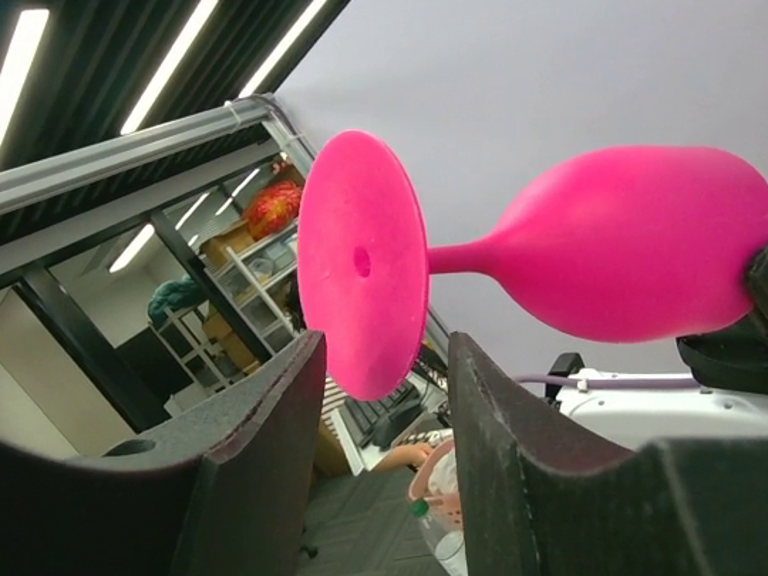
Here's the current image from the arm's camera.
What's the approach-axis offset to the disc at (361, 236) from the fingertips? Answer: Roughly 3.0 centimeters ahead of the tips.
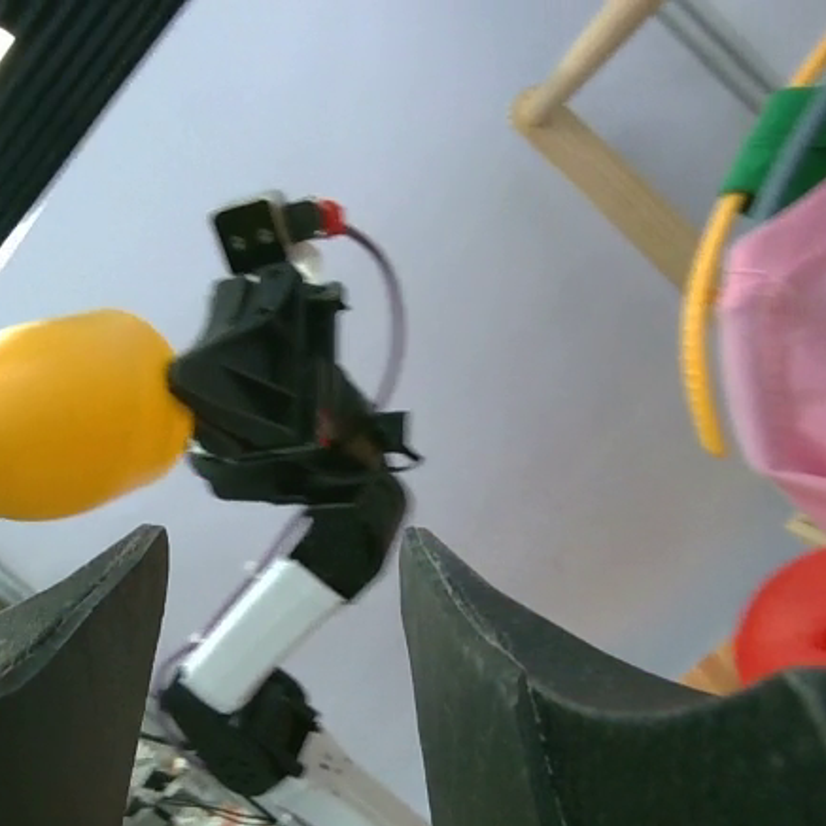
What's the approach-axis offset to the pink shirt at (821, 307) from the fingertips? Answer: Roughly 13.6 centimeters ahead of the tips.
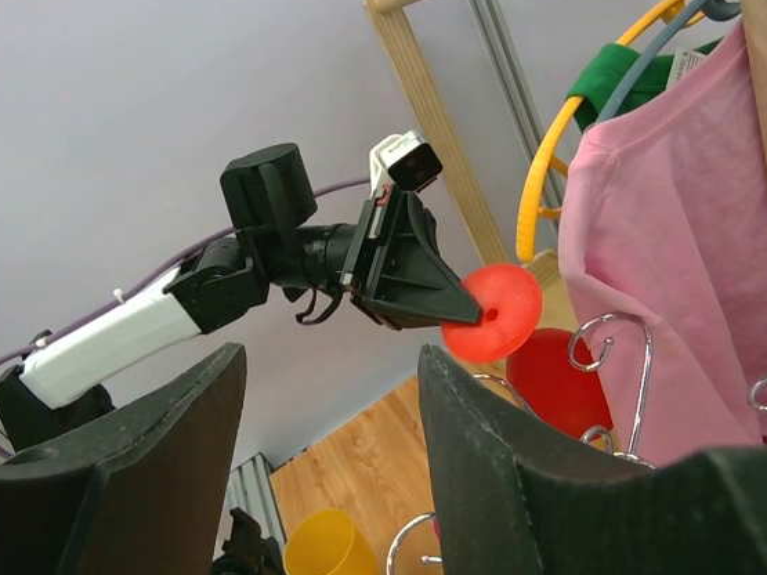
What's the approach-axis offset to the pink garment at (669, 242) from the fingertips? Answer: Roughly 17.4 centimeters ahead of the tips.
